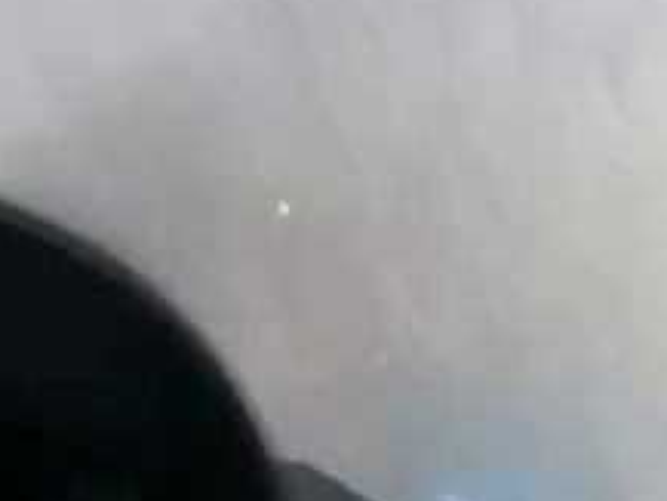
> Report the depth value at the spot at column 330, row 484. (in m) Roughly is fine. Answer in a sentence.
It's 0.10 metres away.
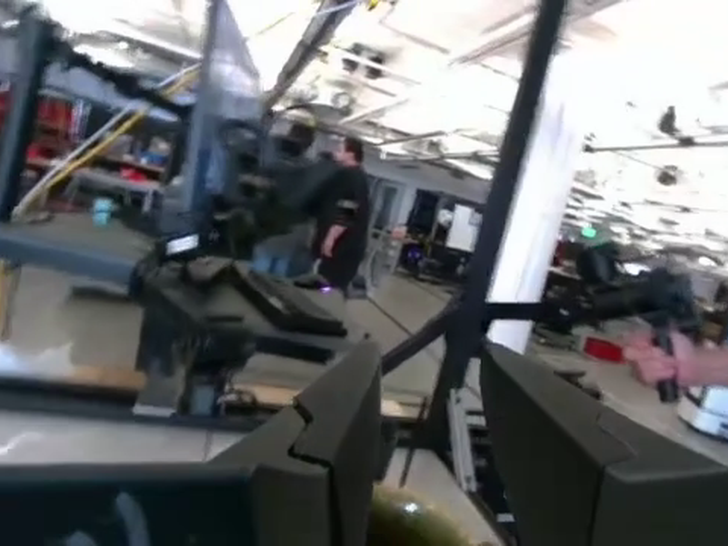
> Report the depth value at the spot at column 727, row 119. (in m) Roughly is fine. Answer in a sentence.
It's 3.67 metres away.
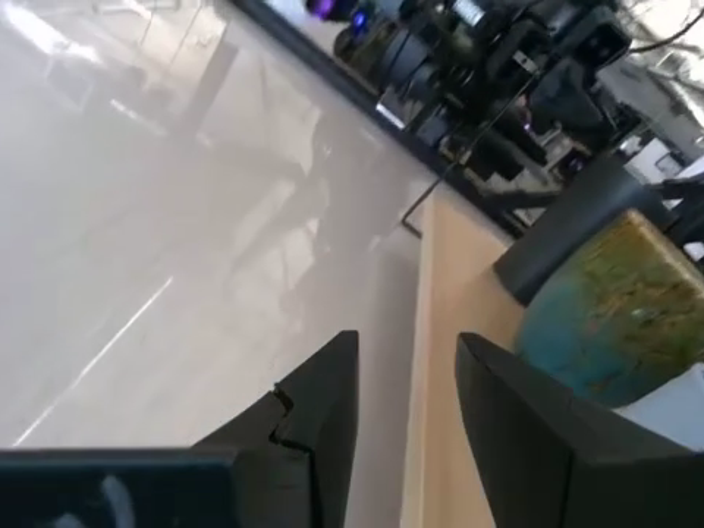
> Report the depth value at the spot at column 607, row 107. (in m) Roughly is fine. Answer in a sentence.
It's 0.51 metres away.
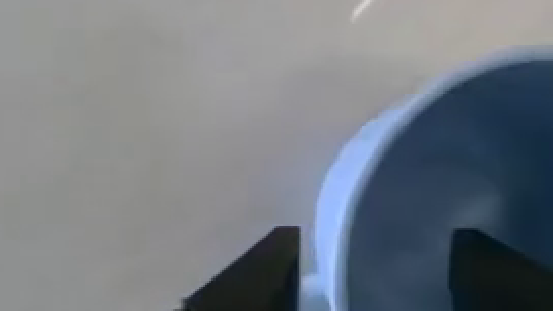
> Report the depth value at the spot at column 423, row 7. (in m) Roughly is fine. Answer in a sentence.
It's 0.22 metres away.
